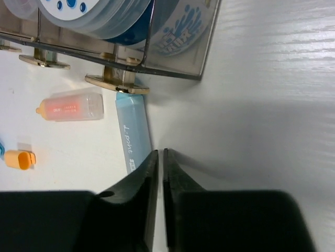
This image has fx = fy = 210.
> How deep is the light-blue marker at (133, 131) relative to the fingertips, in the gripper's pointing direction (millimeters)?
13 millimeters.
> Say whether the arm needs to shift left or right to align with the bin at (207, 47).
Right.
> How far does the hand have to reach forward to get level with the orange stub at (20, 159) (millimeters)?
52 millimeters.
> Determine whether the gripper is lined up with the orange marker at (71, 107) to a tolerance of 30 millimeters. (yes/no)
No.
